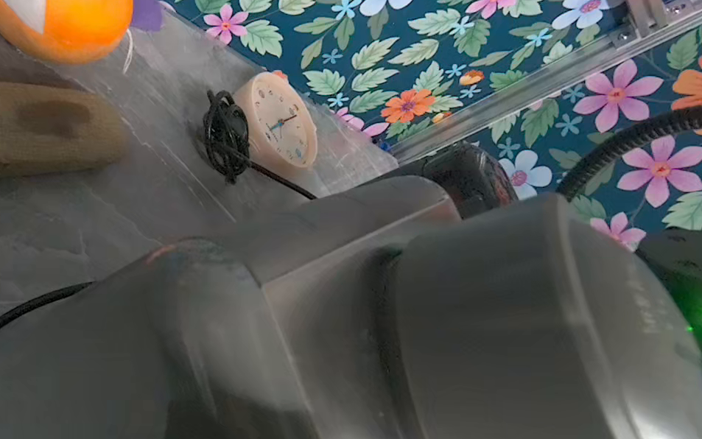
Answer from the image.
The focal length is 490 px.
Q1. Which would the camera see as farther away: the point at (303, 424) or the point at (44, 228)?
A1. The point at (44, 228) is the farther one.

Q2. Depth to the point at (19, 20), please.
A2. Maybe 12.0 in.

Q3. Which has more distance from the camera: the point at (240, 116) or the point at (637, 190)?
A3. The point at (637, 190) is more distant.

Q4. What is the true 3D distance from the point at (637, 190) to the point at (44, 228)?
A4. About 31.2 in.

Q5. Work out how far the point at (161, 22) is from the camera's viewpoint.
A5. Close to 20.0 in.

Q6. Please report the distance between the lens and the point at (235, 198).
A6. I'd say 20.3 in.

